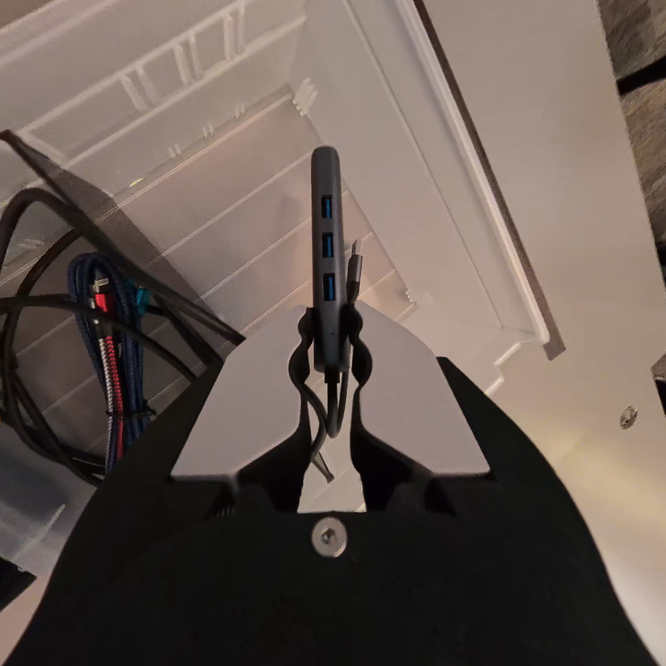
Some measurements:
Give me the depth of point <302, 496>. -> approximately 185 mm
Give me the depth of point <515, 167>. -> approximately 256 mm
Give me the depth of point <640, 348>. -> approximately 361 mm
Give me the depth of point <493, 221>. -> approximately 142 mm
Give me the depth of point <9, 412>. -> approximately 173 mm
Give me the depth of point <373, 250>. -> approximately 234 mm
